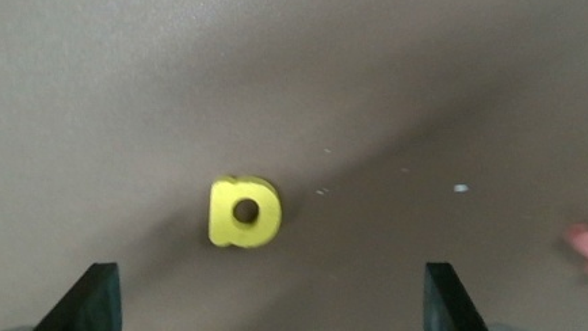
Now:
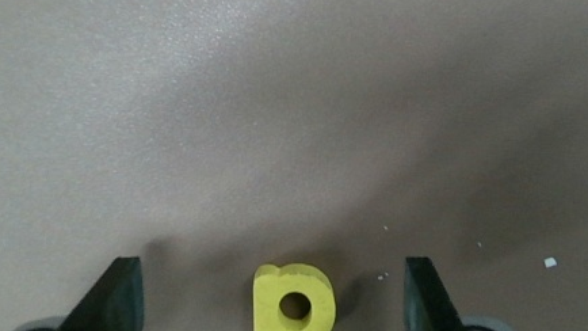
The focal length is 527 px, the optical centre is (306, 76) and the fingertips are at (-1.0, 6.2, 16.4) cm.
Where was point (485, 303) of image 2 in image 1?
[403, 219]
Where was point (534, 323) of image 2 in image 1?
[442, 235]
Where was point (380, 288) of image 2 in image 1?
[319, 200]
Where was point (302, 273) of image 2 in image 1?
[254, 183]
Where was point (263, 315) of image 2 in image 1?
[218, 216]
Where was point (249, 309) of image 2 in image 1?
[207, 212]
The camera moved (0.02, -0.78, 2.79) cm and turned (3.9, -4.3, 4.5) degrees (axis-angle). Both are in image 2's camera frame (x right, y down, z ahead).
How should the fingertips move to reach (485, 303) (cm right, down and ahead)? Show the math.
Same point in image 1: (403, 219)
Lens distortion: small
With the camera's turn undone = (403, 219) rotated by (-3.9, 4.3, -4.5) degrees = (460, 251)
Shift in y = 251 - 303 = -52 px
Pixels from centre = 251 - 76 = 175 px
Depth = (focal length · move down - pixels from centre · move ahead) / shift = (527 · (-0.78) - 175 · 2.79) / (-52) = (-411.06 - 488.25) / (-52) = -899.31 / (-52) = 17.3 cm
Right of the camera = (x - centre x) · depth / focal length = (485 - 306) · 17.3 / 527 = 5.9 cm
Down from the camera = (y - centre y) · depth / focal length = (303 - 76) · 17.3 / 527 = 7.5 cm
Offset = (right, down, depth) - fingertips = (5.9, 7.5, 17.3) - (-1.0, 6.2, 16.4) = (6.9, 1.3, 0.9) cm
Between the fingers? no
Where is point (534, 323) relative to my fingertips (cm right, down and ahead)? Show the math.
Same point in image 1: (442, 235)
Lens distortion: small
With the camera's turn undone = (442, 235) rotated by (-3.9, 4.3, -4.5) degrees = (503, 266)
Shift in y = 266 - 323 = -57 px
Pixels from centre = 266 - 76 = 190 px
Depth = (focal length · move down - pixels from centre · move ahead) / shift = (527 · (-0.78) - 190 · 2.79) / (-57) = (-411.06 - 530.1) / (-57) = -941.16 / (-57) = 16.5 cm
Right of the camera = (x - centre x) · depth / focal length = (534 - 306) · 16.5 / 527 = 7.1 cm
Down from the camera = (y - centre y) · depth / focal length = (323 - 76) · 16.5 / 527 = 7.7 cm
Offset = (right, down, depth) - fingertips = (7.1, 7.7, 16.5) - (-1.0, 6.2, 16.4) = (8.1, 1.5, 0.1) cm
Between the fingers? no
